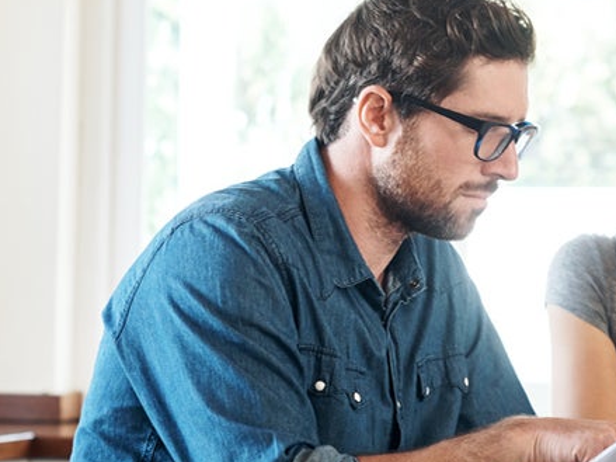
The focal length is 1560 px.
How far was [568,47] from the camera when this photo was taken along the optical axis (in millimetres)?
2976

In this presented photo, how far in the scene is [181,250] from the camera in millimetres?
1472

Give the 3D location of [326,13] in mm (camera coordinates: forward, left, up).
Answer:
(3091, -36, 429)

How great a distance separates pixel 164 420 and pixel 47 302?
161 cm

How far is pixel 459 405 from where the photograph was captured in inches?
70.7

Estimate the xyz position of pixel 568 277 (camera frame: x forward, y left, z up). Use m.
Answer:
(2.00, -0.34, -0.06)

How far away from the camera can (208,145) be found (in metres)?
3.13

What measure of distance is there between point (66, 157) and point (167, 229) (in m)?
1.56

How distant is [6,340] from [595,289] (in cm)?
141

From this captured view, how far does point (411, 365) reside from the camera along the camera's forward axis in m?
1.72

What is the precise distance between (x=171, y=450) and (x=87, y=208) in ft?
5.56

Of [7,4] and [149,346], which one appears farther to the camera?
[7,4]

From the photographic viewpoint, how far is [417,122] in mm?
1609

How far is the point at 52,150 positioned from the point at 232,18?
444 millimetres

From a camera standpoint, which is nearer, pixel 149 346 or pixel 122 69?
pixel 149 346

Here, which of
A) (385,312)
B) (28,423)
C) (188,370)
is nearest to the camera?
(188,370)

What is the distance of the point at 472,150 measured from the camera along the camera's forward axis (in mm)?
1605

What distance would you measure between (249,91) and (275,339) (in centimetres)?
169

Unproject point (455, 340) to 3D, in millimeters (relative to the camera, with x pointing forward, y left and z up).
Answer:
(1806, -171, -127)

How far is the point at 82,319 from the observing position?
3.07 meters

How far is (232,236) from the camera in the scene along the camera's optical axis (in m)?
1.47

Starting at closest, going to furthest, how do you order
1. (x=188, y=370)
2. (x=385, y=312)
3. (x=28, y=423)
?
1. (x=188, y=370)
2. (x=385, y=312)
3. (x=28, y=423)

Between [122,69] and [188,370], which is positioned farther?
[122,69]
